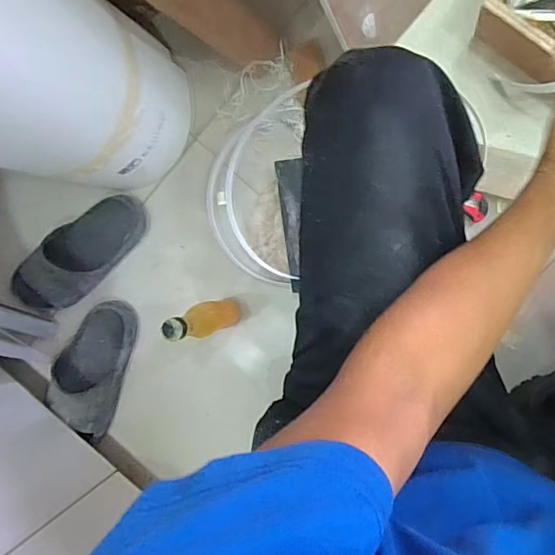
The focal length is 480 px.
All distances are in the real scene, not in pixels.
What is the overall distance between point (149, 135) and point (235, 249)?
0.22 meters

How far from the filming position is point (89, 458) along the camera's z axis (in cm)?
81.9

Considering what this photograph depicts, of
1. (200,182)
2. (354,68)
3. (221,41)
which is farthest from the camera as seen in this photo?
(200,182)

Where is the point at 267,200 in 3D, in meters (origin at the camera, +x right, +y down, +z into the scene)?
(-0.009, -0.129, 0.836)

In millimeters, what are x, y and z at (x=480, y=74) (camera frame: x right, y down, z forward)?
(341, -338, 760)

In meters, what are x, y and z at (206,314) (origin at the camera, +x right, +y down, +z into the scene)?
(-0.100, 0.057, 0.757)

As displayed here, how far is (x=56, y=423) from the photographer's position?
94.4cm

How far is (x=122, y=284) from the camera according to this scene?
91.8 cm

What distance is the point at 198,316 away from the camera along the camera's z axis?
0.74 m

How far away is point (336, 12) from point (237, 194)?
330 mm

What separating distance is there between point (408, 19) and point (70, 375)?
2.676ft

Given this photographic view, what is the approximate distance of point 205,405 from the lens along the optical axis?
87.0 cm

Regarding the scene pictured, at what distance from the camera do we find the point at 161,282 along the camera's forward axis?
90.9 cm

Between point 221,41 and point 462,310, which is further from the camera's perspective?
point 221,41

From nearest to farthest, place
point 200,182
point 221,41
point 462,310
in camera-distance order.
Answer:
point 462,310
point 221,41
point 200,182

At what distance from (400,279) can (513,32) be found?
0.51 metres

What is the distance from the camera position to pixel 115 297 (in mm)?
925

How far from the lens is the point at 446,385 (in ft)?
1.08

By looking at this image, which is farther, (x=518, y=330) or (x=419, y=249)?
(x=518, y=330)

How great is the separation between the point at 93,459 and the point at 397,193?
68.9cm

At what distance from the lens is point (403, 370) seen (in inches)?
12.39

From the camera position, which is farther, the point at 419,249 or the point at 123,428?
the point at 123,428

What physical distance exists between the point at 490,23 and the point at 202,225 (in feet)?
1.85
